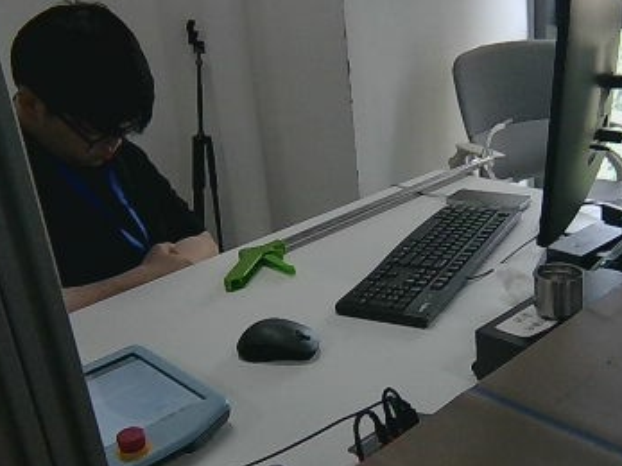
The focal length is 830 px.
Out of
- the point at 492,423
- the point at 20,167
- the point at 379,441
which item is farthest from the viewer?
the point at 379,441

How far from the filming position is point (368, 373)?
1.075 m

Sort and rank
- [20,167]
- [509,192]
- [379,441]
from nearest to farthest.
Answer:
[20,167], [379,441], [509,192]

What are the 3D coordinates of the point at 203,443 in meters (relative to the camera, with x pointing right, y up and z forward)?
(-0.121, -0.239, 0.949)

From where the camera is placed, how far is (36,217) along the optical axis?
44.7 cm

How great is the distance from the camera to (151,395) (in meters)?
1.046

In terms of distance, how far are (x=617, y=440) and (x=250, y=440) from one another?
0.414 metres

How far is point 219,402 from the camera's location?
99.8 centimetres

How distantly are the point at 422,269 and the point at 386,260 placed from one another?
0.251ft

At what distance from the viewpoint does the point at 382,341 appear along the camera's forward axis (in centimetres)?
115.6

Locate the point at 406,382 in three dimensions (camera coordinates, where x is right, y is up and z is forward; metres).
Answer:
(0.120, -0.189, 1.040)

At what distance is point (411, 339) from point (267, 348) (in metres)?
0.200

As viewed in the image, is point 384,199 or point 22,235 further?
point 384,199

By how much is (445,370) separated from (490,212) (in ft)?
1.945

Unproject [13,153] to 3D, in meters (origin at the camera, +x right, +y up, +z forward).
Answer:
(-0.147, 0.039, 0.431)

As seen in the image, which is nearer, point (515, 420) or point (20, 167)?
point (20, 167)

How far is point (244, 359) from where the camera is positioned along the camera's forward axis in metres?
1.135

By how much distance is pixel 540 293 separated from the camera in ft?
3.278

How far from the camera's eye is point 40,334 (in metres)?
0.462

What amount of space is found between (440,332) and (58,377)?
0.770 meters

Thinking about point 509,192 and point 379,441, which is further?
point 509,192

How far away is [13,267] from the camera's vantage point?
1.457 ft

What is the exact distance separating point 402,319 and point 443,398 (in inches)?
8.45
